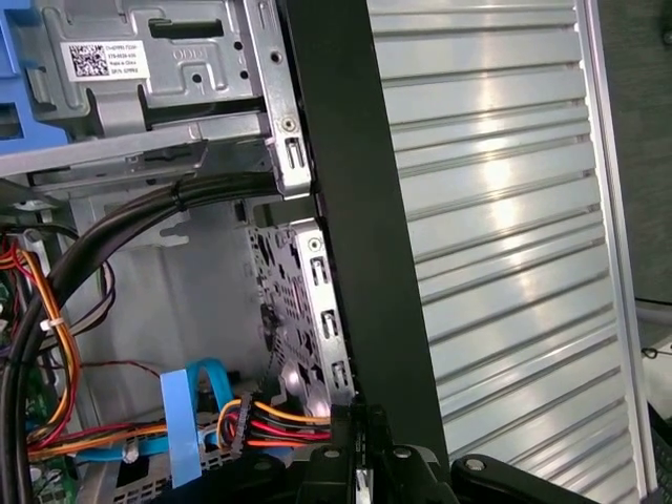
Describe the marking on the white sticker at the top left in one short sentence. It has a square black-and-white matrix code with small printed text beside it.
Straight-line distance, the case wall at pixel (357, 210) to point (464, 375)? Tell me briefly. approx 0.302 meters
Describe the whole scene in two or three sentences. The photo looks into an open computer case with metal brackets, a thick black cable bundle and several colourful wires. A silvery ridged panel lies to the right, beyond a black strip along the case's edge. Black gripper parts are visible at the bottom of the view.
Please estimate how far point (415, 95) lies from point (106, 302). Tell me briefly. It's about 0.303 meters.
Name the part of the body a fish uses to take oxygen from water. Its gills
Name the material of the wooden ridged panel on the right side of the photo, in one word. Metal
